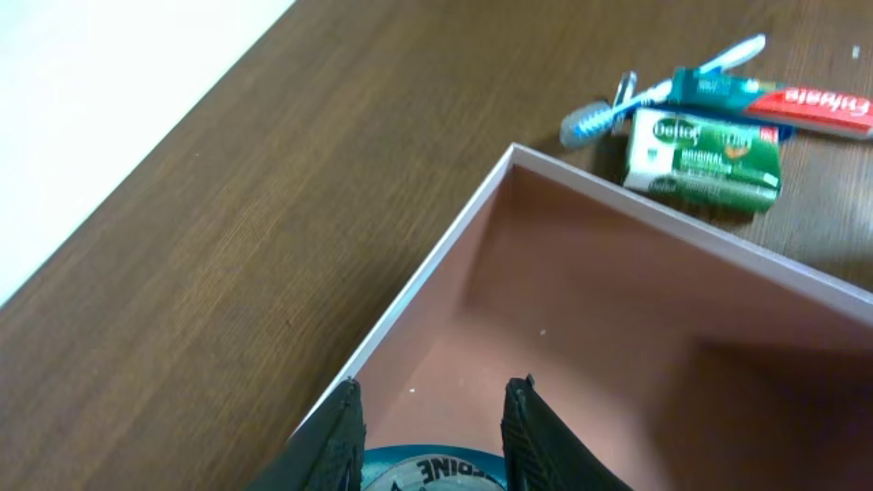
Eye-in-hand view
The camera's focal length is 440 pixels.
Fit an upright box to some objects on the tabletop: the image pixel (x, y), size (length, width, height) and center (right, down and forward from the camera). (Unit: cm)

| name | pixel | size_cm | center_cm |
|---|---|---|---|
| green soap box | [699, 160] | [8.7, 5.5, 3.2] | [16.8, -5.2, 28.7] |

